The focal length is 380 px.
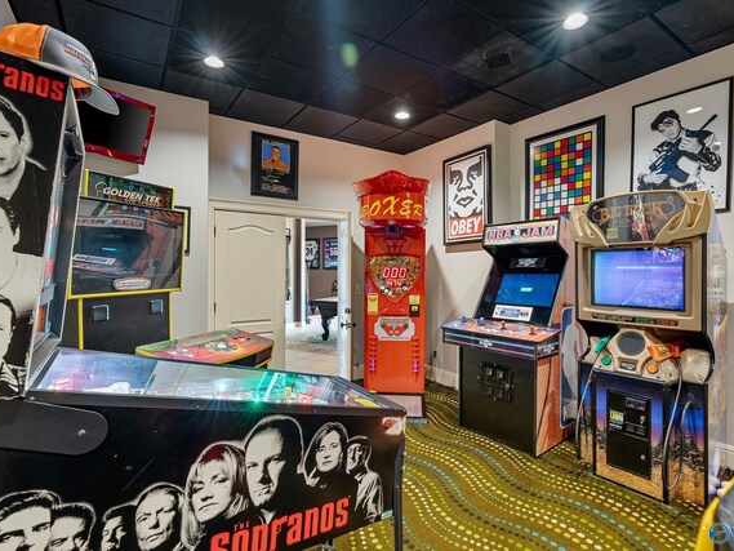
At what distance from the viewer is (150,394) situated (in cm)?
92

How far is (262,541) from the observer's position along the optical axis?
108cm

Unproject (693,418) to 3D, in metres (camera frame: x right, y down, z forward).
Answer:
(1.93, 0.84, 2.19)

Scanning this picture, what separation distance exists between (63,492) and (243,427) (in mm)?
378

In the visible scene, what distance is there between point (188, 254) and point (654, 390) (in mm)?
3622

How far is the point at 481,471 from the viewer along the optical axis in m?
2.61

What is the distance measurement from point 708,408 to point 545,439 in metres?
1.06

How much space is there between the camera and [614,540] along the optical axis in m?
1.92

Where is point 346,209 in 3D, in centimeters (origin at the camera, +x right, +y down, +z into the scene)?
(-25, -80, 458)

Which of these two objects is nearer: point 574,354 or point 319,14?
point 319,14

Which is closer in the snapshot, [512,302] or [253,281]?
[512,302]

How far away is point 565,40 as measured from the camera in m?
2.48

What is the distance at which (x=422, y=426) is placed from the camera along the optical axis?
3374mm

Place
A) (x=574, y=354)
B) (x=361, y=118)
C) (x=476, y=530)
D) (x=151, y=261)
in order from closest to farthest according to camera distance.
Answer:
(x=476, y=530), (x=151, y=261), (x=574, y=354), (x=361, y=118)

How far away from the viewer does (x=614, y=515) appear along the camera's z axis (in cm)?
212

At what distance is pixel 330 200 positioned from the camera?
447cm

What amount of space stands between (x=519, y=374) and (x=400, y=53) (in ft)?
8.23

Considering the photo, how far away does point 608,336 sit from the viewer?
259 centimetres

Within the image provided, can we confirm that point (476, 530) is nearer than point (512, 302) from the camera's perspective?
Yes

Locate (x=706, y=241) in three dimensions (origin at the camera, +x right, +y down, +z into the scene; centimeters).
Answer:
(187, -18, 204)

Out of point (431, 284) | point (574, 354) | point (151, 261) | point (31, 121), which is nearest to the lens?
point (31, 121)

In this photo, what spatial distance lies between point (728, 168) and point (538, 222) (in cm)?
123

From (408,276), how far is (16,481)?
3.18 m
